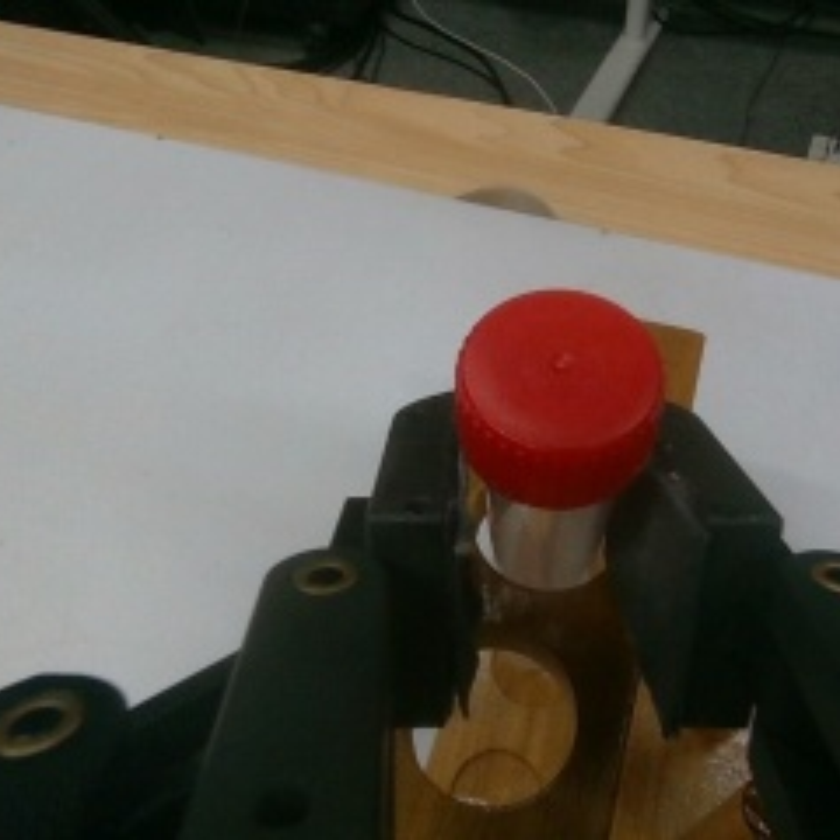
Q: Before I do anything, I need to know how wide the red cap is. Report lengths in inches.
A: about 0.8 inches
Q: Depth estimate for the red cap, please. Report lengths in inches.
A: about 3.1 inches
